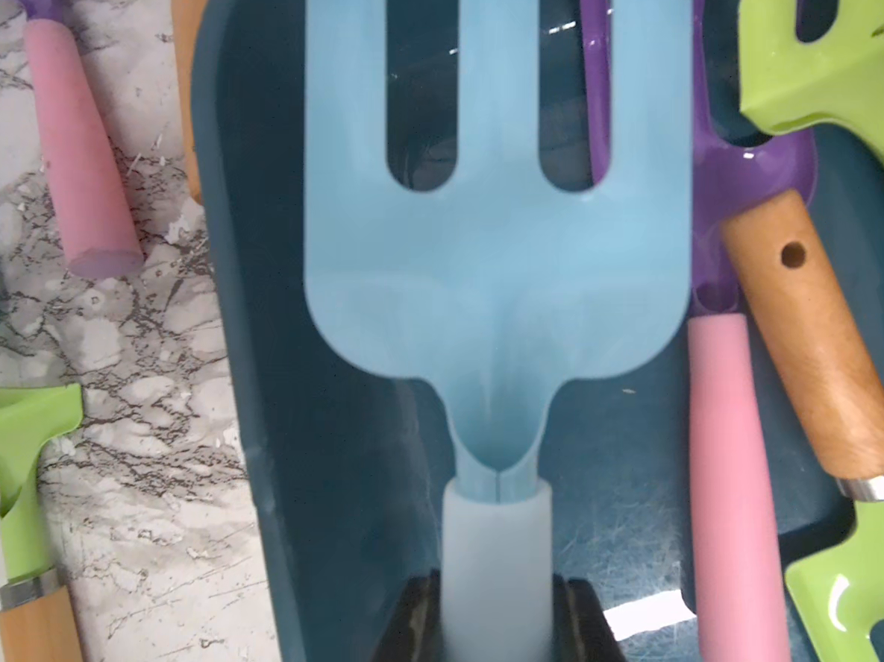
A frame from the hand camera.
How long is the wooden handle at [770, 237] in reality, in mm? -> 82 mm.
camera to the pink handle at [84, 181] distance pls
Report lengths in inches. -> 7.8 in.
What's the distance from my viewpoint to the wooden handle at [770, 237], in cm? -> 14.5 cm.
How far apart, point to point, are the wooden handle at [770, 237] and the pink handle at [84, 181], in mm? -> 249 mm.
